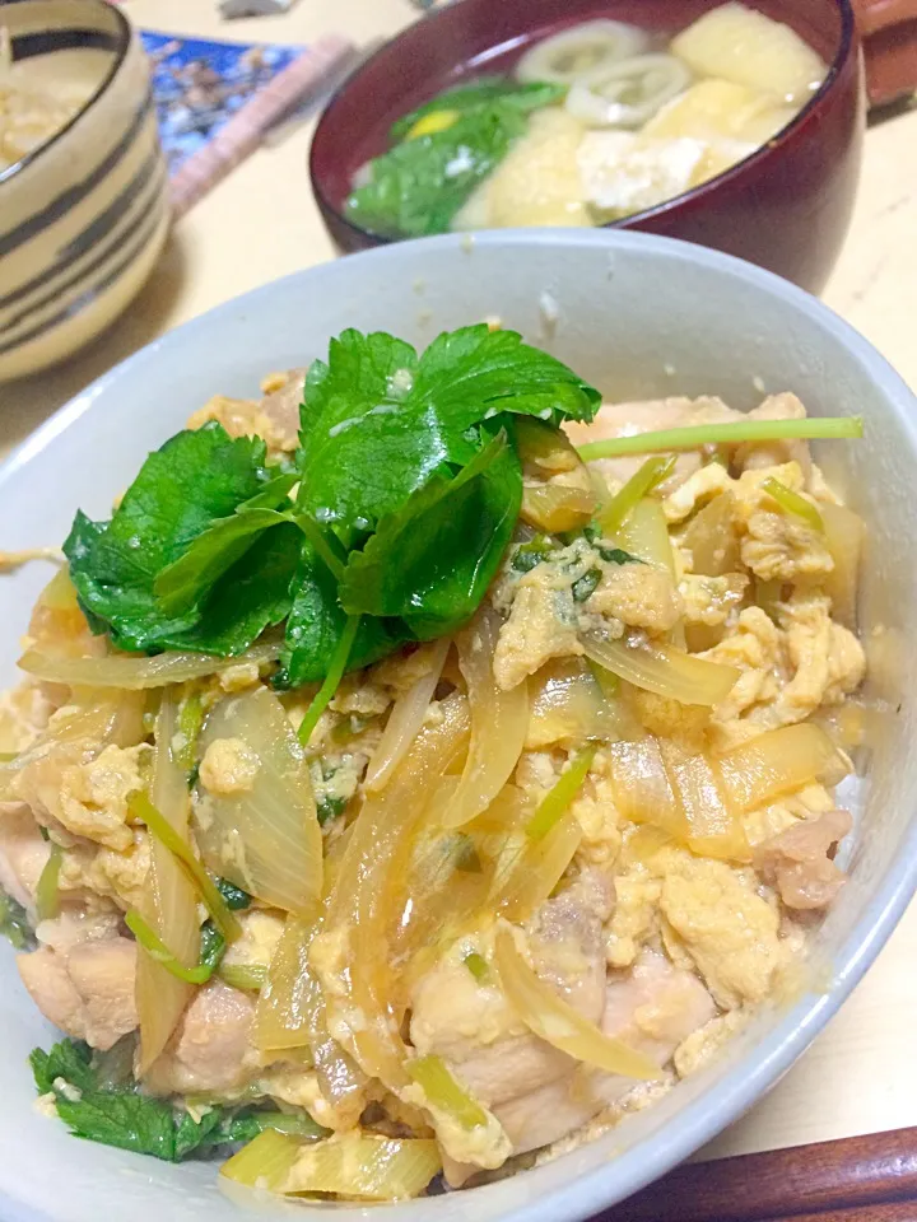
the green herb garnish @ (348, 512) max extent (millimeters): 81
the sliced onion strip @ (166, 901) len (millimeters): 55
